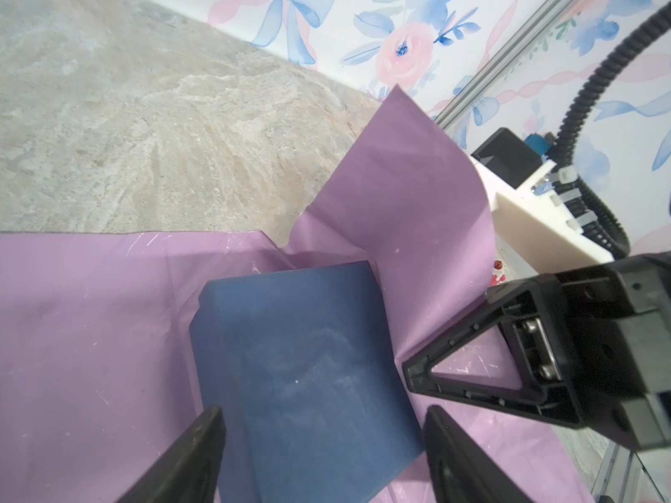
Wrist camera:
Of the point at (59, 66) and the point at (228, 286), which one is farther from the camera?
The point at (59, 66).
Estimate how far from the lens the gift box near (305, 361) is.
162 mm.
The point at (158, 92) and the gift box near (305, 361): distance?
297 mm.
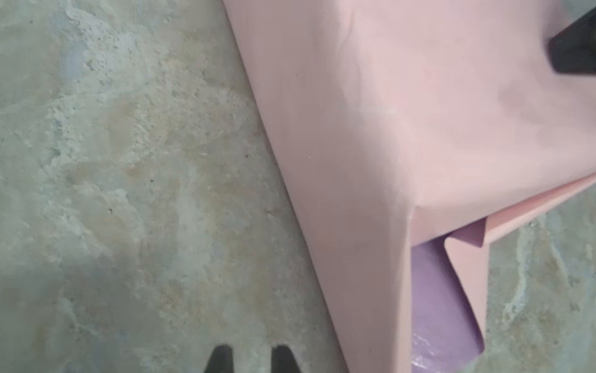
Of the point at (110, 10) and the point at (580, 307), which one is farther from the camera?
The point at (580, 307).
Estimate how far from the lens the point at (223, 233) is.
160 mm.
The point at (223, 233) and the point at (49, 173): distance?
72 mm.
